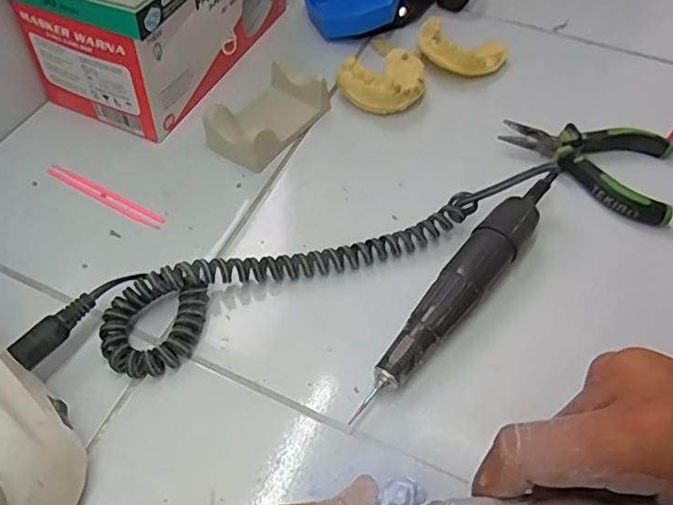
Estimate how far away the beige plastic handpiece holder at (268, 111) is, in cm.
39.8
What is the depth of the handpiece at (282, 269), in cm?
30.2
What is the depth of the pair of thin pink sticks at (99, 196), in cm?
36.8
